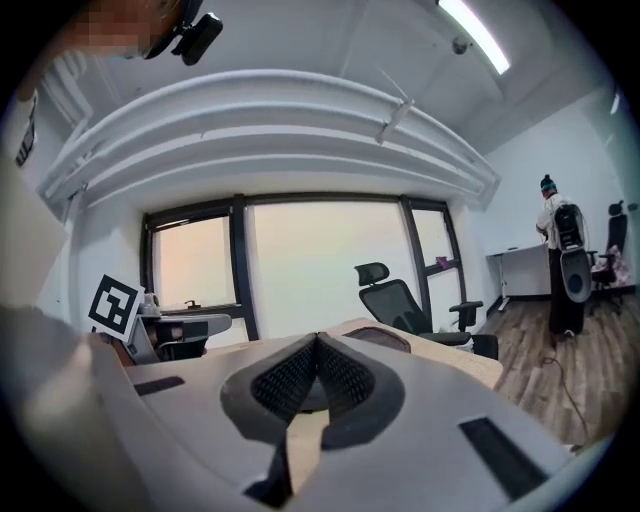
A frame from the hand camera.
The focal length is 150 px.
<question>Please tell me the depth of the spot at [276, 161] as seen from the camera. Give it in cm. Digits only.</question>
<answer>90.0</answer>
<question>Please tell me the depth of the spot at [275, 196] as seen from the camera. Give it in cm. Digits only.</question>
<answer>115.2</answer>
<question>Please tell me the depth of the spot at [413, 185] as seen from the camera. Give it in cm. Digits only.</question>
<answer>127.2</answer>
